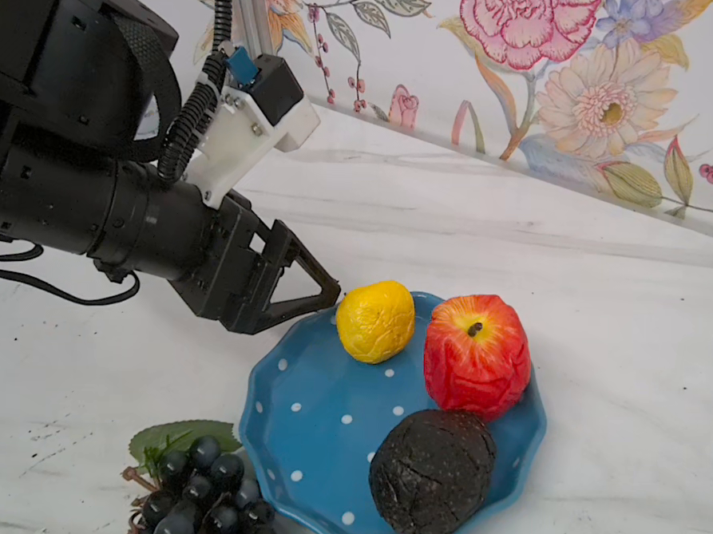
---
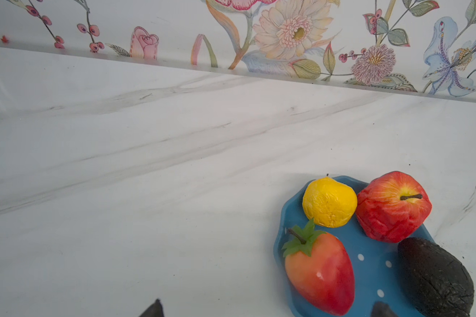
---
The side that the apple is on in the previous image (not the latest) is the right.
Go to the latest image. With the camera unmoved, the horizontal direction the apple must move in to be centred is left.
